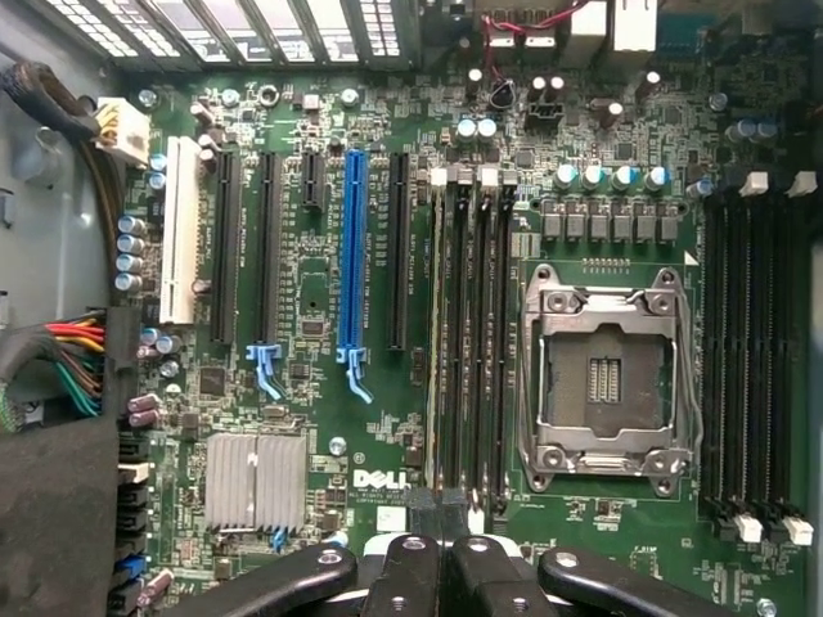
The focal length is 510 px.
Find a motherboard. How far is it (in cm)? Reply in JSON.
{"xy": [504, 286], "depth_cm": 23.4}
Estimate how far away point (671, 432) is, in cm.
22.6
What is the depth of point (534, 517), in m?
0.232
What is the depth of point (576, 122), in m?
0.236
